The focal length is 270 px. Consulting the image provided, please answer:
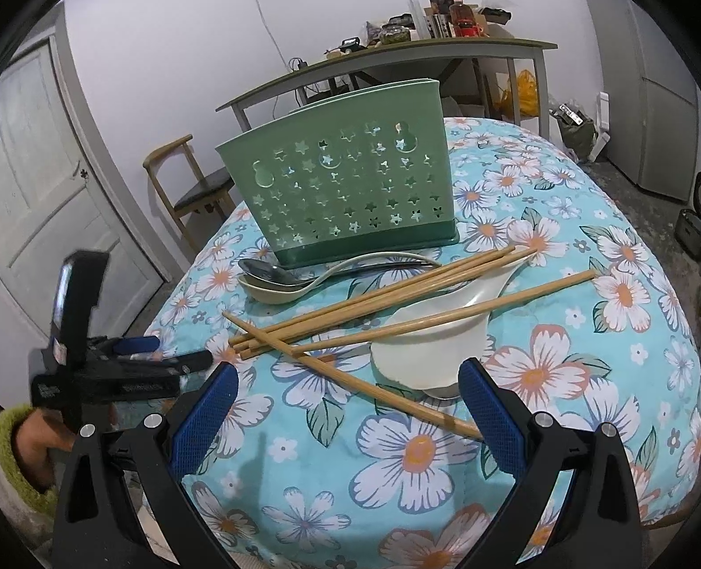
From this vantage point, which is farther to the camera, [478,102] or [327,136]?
[478,102]

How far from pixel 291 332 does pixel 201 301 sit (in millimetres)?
143

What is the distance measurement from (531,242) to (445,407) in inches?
6.48

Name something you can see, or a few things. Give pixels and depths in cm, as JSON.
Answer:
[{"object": "green holder", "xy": [340, 195], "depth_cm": 21.8}, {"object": "bundled chopsticks", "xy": [371, 301], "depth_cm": 19.9}, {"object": "white ladle", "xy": [438, 341], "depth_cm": 16.4}, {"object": "lone crossing chopstick", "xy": [349, 377], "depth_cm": 15.5}, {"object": "metal spoon", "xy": [265, 270], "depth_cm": 25.9}, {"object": "cream spoon", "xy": [278, 291], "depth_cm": 23.1}]

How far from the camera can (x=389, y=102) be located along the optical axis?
15.8 cm

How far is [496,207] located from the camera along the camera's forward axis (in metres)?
0.24

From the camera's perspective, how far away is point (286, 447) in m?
0.14

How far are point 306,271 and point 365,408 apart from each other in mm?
146

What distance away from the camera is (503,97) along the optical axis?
3.910 feet

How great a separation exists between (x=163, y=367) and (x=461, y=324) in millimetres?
202

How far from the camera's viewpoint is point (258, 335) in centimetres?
19.4

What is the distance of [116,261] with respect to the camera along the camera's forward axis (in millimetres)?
1107

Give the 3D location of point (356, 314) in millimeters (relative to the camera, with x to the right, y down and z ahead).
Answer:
(4, 21, 194)

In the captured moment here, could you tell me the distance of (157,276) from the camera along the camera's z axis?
4.512 feet

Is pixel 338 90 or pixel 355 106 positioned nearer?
pixel 355 106

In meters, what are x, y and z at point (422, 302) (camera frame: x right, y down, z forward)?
(0.051, 0.012, 0.188)

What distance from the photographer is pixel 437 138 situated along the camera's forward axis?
0.570 ft

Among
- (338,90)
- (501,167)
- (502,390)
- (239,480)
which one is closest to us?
(502,390)
